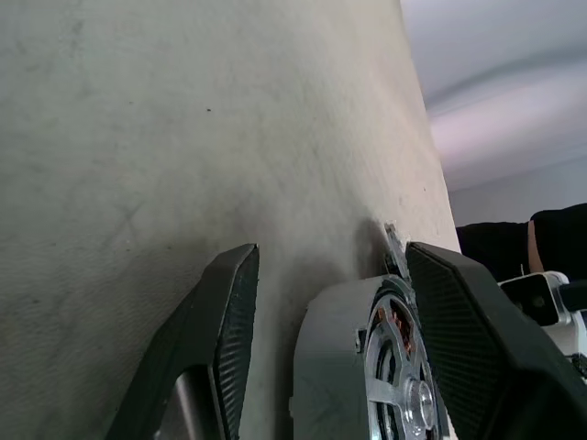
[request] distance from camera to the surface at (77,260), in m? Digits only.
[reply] 0.072
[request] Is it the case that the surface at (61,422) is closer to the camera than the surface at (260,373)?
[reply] yep
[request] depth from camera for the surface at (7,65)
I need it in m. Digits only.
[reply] 0.073
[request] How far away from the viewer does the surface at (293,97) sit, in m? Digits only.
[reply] 0.179
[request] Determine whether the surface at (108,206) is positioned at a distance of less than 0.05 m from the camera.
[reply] nope
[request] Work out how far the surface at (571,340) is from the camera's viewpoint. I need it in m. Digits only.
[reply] 0.255
